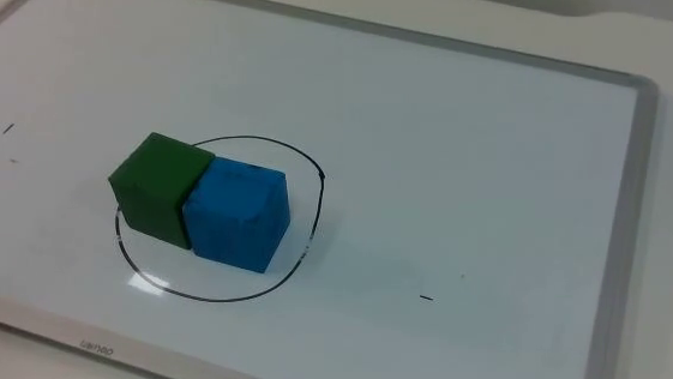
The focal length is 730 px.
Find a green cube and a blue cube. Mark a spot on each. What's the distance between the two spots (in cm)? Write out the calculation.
Green cube: pixel (152, 182), depth ≈ 46.8 cm
Blue cube: pixel (235, 208), depth ≈ 45.2 cm
Offset in the image plane ≈ 5.8 cm
Depth offset = 46.8 − 45.2 = 1.6 cm
Total distance = √(offset in the image plane² + depth offset²) = √(5.8² + 1.6²) = 6.0 cm
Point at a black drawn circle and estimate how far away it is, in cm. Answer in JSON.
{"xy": [139, 272], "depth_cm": 48.7}
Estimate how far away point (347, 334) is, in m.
0.46
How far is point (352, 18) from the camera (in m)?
0.68
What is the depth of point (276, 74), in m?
0.63
